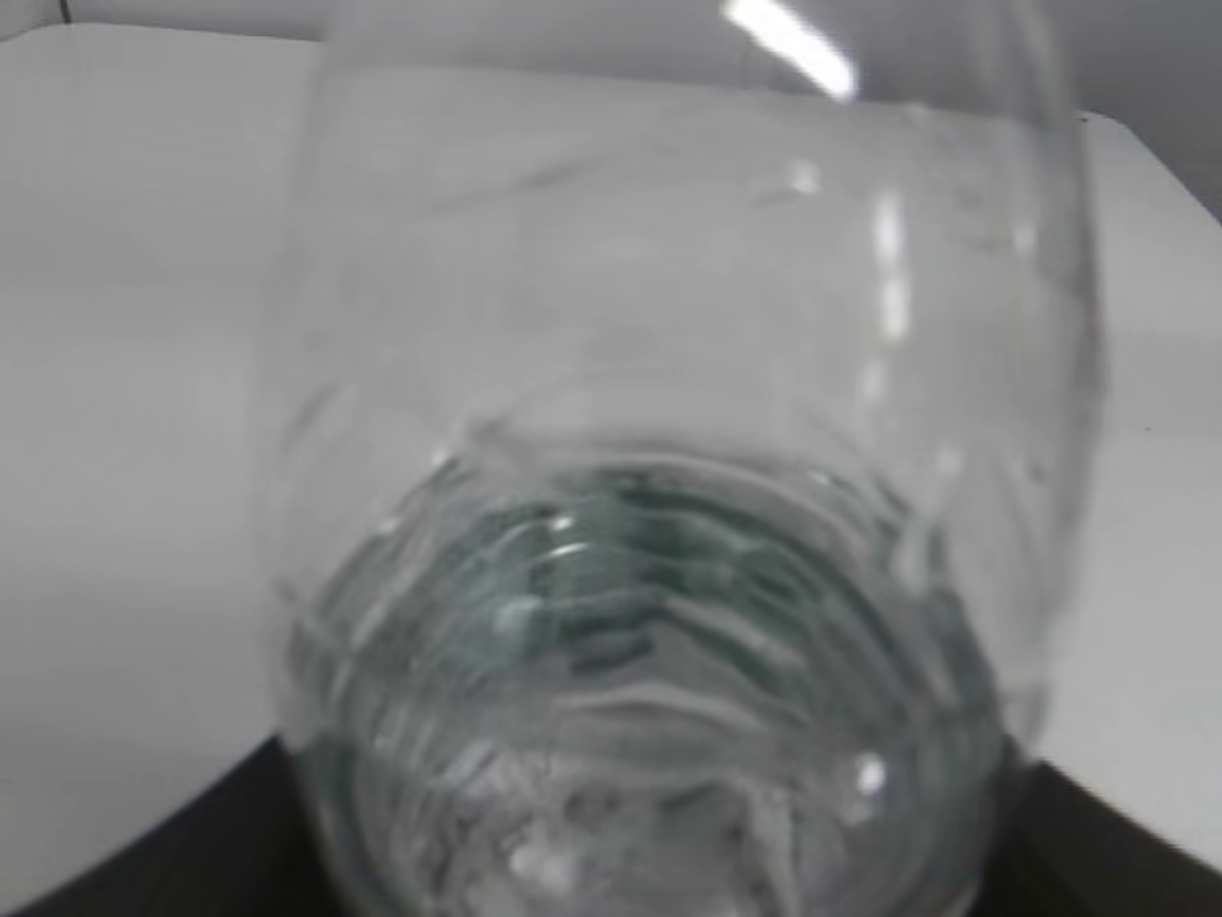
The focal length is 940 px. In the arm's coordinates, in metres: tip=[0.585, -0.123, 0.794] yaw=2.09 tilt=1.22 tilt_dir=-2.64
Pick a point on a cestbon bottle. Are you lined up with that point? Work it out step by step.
Cestbon bottle: at (669, 478)
Where the gripper would land, going straight down: (618, 900)
Offset right in the picture ~ 0.013 m
Offset up in the picture ~ 0.100 m
Picture right, in the arm's axes = (cos(yaw), sin(yaw)) = (cos(2.09), sin(2.09)) = (-0.496, 0.868)
Picture up, in the arm's axes = (-sin(yaw), cos(yaw)) = (-0.868, -0.496)
Move = offset right * picture right + offset up * picture up = 0.013 * (-0.496, 0.868) + 0.100 * (-0.868, -0.496) = (-0.093, -0.038) m
Goal = tip + move = (0.585, -0.123) + (-0.093, -0.038) = (0.492, -0.161) m
Length of the move = sqrt((-0.093)**2 + (-0.038)**2) = 0.100 m
Lined up (within 0.02 m)? 0.100 >= 0.02, so no
